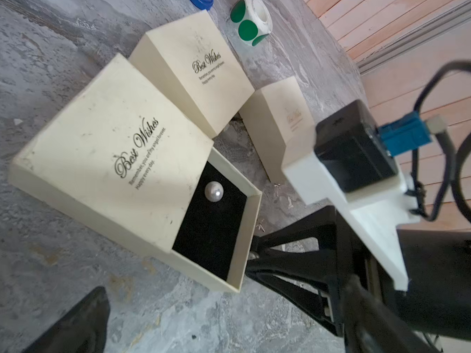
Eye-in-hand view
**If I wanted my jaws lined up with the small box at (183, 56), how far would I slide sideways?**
0.030m to the left

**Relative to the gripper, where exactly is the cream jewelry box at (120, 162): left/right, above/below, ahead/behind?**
0.053m to the left, 0.033m up and 0.043m forward

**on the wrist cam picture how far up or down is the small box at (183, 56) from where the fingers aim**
0.074m up

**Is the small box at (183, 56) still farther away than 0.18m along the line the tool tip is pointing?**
no

